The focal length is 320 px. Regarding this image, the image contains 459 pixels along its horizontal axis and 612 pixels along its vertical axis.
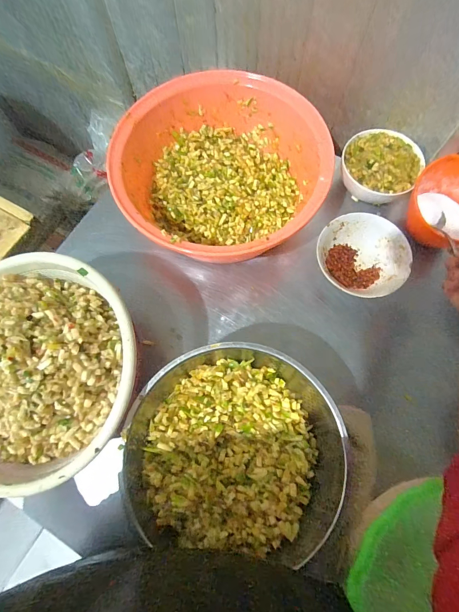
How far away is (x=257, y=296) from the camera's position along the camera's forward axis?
1.800ft

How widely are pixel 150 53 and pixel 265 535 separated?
900mm

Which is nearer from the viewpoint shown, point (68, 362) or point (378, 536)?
point (378, 536)

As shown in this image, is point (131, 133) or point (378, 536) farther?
point (131, 133)

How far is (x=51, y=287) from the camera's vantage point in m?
0.422

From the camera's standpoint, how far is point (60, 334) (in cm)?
38.9

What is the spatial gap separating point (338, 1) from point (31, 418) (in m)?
0.683

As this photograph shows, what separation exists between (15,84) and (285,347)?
125.1 cm

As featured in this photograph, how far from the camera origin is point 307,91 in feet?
1.900

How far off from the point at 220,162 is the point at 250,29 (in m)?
0.219

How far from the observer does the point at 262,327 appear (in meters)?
0.534

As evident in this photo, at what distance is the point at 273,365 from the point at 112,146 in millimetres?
403

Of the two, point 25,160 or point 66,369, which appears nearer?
point 66,369

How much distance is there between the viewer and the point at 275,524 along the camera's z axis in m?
0.375

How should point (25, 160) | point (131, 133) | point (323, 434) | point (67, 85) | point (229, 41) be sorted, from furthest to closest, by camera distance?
point (25, 160), point (67, 85), point (229, 41), point (131, 133), point (323, 434)

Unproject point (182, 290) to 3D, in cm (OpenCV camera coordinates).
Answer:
(-7.9, -2.7, 54.5)

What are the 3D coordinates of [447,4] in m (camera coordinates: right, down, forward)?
(0.268, -0.371, 0.394)

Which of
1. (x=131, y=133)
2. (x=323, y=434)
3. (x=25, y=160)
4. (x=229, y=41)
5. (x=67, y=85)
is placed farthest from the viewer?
(x=25, y=160)

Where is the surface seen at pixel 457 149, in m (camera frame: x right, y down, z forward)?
(0.364, -0.250, 0.513)

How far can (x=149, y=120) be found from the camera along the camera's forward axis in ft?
1.743

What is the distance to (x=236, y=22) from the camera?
0.541 m

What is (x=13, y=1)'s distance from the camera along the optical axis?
78.0 centimetres

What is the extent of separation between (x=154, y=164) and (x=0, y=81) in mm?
911
